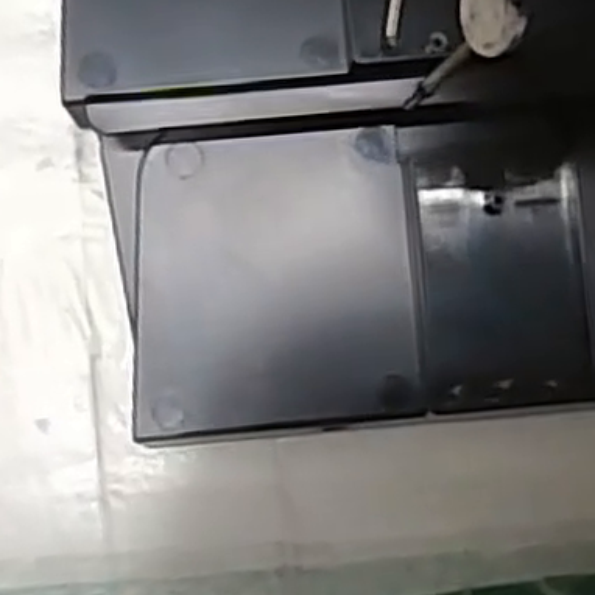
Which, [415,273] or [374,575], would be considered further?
[374,575]

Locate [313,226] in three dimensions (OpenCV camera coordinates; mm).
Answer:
(4, -16, 245)

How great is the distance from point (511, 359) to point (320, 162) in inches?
2.44

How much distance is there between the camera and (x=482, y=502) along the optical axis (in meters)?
0.264

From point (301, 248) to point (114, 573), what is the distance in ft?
0.302

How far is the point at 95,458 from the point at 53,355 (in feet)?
0.086

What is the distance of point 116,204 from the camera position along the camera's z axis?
250 millimetres

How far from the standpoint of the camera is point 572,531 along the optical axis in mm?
263

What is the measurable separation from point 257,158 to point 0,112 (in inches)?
2.57

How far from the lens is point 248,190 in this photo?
0.247m

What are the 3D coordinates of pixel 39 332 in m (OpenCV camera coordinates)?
(-0.061, 0.008, 0.263)

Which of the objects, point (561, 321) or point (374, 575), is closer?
point (561, 321)

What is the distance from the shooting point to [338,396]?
0.804ft

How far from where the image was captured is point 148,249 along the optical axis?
248 mm

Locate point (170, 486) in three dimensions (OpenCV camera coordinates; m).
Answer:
(-0.030, 0.045, 0.263)

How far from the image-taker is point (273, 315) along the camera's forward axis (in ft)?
0.810

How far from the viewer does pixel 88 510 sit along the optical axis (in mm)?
265

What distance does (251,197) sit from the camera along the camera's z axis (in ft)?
0.809

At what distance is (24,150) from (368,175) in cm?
8.4

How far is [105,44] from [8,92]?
0.110 ft
